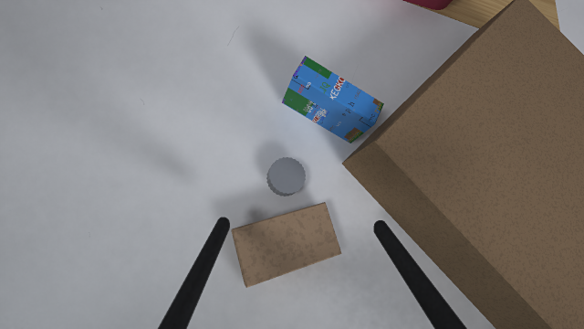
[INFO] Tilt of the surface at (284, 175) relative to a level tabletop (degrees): 0
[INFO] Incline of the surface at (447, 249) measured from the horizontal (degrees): 90
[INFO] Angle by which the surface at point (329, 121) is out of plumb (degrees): 0
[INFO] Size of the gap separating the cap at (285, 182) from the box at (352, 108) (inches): 1.5
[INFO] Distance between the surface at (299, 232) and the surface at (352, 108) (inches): 3.4
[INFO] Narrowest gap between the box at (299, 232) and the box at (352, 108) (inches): 2.2
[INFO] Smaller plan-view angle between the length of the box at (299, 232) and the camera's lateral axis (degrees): 17
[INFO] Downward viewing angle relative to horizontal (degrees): 69
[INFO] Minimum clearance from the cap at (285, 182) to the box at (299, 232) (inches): 0.5
